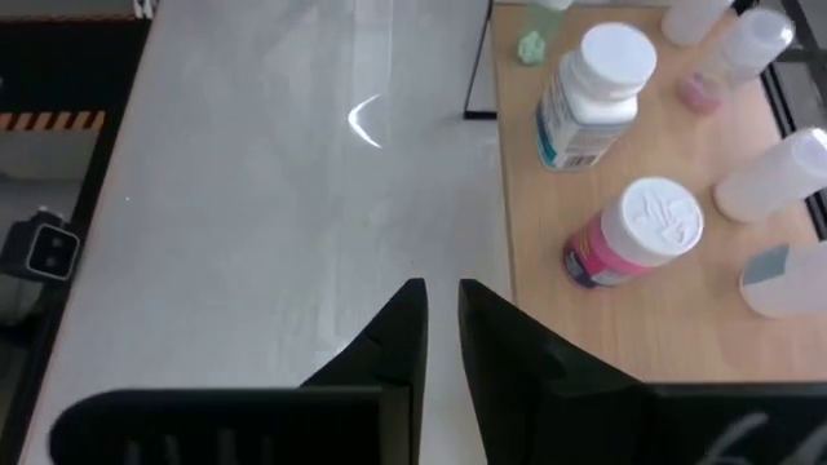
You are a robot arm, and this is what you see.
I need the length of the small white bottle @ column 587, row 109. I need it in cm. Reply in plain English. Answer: The overall length of the small white bottle @ column 587, row 109 works out to 8.9 cm.
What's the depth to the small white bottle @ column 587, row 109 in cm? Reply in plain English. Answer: The estimated depth of the small white bottle @ column 587, row 109 from the camera is 22.3 cm.
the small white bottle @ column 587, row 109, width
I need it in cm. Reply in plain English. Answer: The physical width of the small white bottle @ column 587, row 109 comes out to 4.9 cm.
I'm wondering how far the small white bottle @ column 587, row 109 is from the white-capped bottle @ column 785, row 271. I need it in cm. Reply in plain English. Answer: The estimated distance from the small white bottle @ column 587, row 109 to the white-capped bottle @ column 785, row 271 is 13.4 cm.
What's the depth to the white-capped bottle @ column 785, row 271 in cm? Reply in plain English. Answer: The distance between the camera and the white-capped bottle @ column 785, row 271 comes out to 21.8 cm.
